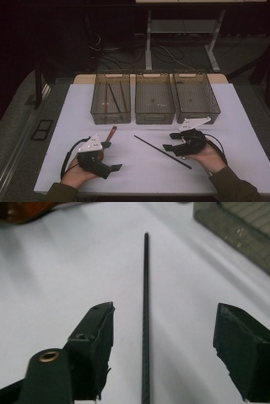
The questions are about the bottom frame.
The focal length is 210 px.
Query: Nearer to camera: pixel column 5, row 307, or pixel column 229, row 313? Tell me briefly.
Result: Pixel column 229, row 313, by the look of it.
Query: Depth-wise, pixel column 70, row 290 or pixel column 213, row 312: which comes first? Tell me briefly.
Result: Going with pixel column 213, row 312.
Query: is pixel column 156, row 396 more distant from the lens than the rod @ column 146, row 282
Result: no
